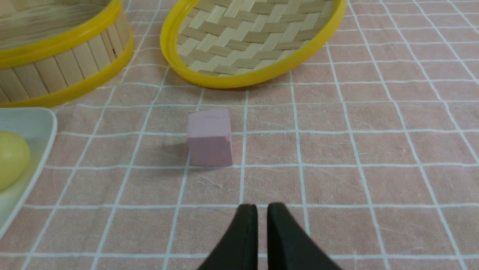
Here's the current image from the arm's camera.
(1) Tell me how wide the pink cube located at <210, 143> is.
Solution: 1.3 inches wide.
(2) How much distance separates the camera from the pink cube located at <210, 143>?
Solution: That's 10.5 inches.
